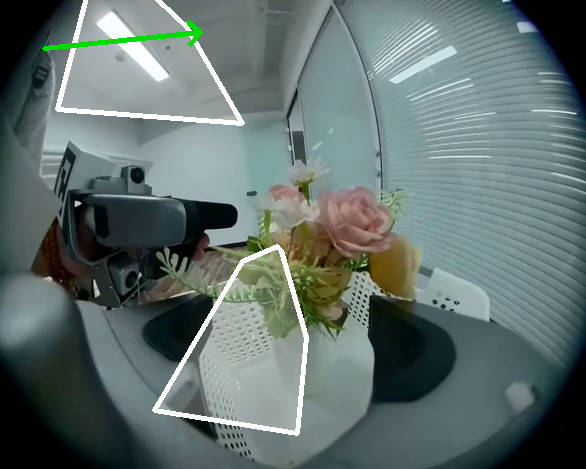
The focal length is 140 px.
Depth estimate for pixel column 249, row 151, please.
approx. 2.36m

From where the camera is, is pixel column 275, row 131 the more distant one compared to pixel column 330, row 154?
yes

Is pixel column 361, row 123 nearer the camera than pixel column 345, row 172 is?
yes

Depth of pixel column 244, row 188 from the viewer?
approx. 2.55m

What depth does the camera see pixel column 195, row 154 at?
approx. 2.21m

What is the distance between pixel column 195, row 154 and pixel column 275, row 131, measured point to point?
approx. 1.65m

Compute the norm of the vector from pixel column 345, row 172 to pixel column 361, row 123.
approx. 0.34m

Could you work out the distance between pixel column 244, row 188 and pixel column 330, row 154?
approx. 1.99m

